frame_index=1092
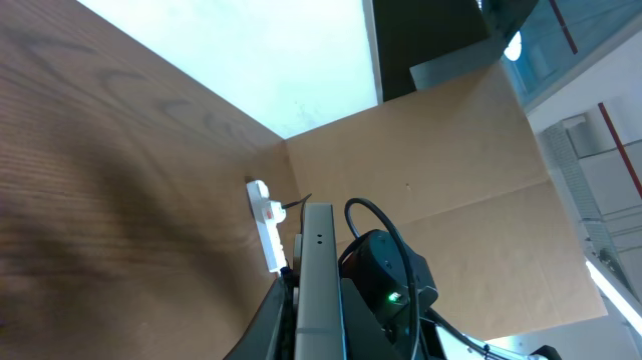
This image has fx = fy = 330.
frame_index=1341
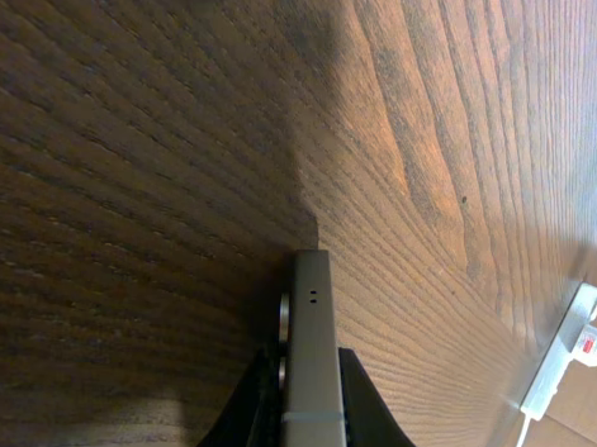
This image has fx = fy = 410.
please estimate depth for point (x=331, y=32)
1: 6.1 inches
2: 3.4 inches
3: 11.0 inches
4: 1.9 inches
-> 2: 3.4 inches
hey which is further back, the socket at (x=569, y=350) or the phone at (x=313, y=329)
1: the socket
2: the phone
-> 1: the socket
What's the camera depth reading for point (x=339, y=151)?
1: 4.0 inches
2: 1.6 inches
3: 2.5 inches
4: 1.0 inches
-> 1: 4.0 inches
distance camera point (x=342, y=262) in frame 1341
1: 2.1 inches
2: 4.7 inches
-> 2: 4.7 inches
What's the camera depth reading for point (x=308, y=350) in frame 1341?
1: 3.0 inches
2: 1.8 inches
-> 1: 3.0 inches
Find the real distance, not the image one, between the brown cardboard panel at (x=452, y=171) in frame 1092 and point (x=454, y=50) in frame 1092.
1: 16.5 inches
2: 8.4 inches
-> 1: 16.5 inches
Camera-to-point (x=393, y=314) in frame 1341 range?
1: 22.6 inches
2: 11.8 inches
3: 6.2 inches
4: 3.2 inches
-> 3: 6.2 inches
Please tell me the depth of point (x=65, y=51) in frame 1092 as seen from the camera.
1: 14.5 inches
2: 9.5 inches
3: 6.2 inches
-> 1: 14.5 inches
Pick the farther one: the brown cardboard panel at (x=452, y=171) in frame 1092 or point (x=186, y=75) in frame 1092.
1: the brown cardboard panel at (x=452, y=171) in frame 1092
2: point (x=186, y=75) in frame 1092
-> 1: the brown cardboard panel at (x=452, y=171) in frame 1092
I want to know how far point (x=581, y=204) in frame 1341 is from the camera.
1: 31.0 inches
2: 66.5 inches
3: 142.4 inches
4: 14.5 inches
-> 4: 14.5 inches
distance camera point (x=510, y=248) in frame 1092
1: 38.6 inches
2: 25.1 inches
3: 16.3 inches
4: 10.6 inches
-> 1: 38.6 inches
